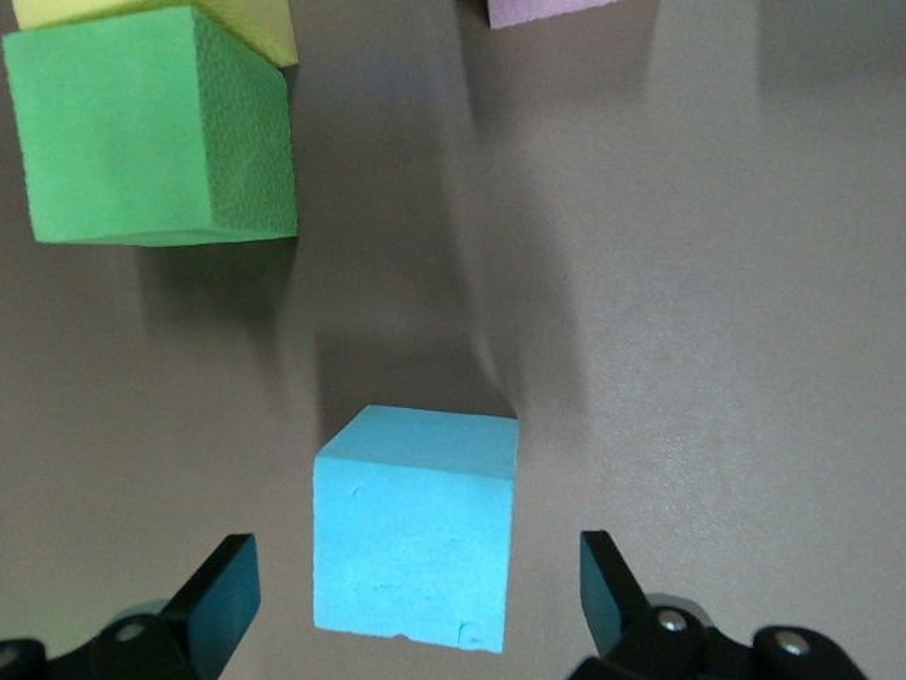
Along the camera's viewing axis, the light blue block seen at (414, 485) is 6.5 inches out.
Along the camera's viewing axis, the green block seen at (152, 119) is 6.0 inches out.
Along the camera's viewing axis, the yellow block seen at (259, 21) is 7.0 inches out.
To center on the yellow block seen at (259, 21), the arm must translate left.
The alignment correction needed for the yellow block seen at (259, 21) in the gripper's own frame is 2.1 inches to the left and 6.4 inches up.
